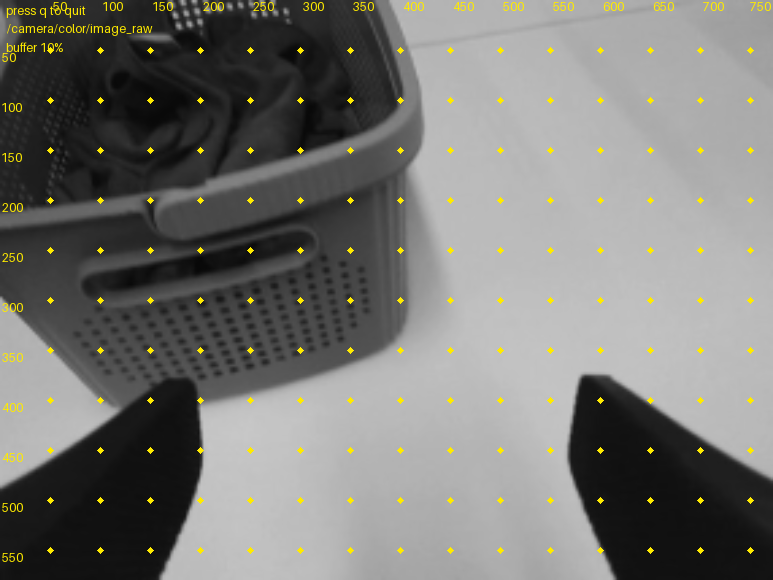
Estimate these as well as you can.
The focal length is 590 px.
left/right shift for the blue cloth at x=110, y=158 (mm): left by 204
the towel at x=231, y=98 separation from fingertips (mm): 406
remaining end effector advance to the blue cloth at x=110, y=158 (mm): 357
